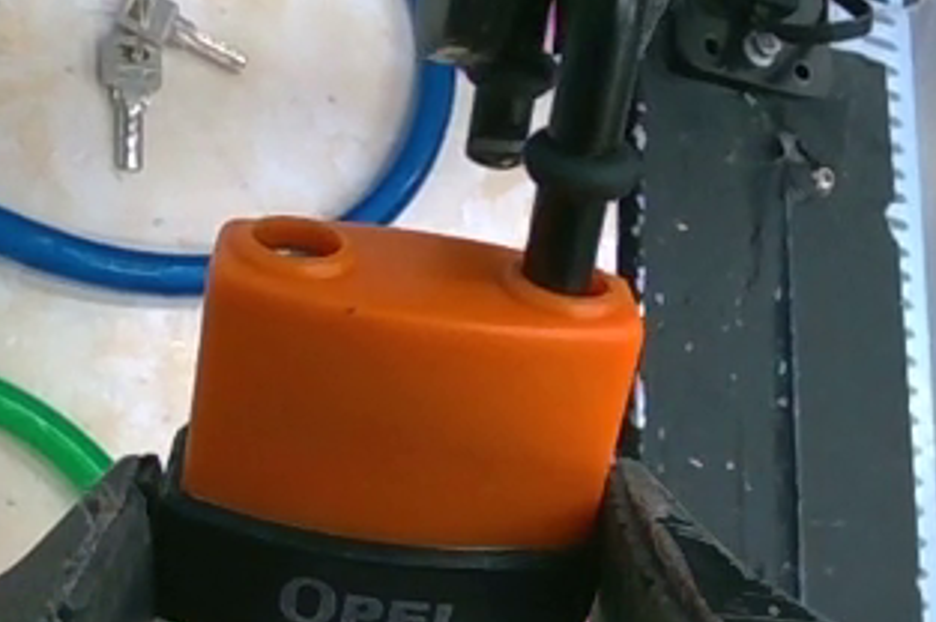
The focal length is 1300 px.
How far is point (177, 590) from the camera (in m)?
0.129
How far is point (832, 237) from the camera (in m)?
0.474
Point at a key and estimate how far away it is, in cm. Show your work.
Pixel: (148, 13)
Edges: (124, 2), (246, 58)
Apparent size = sqrt((246 - 124)^2 + (58 - 2)^2) = 134 px
Real size ≈ 4.0 cm
Distance from the camera = focal length * real size / apparent size = 1300 * 4.0 / 134 = 38.8 cm
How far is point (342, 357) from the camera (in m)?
0.117
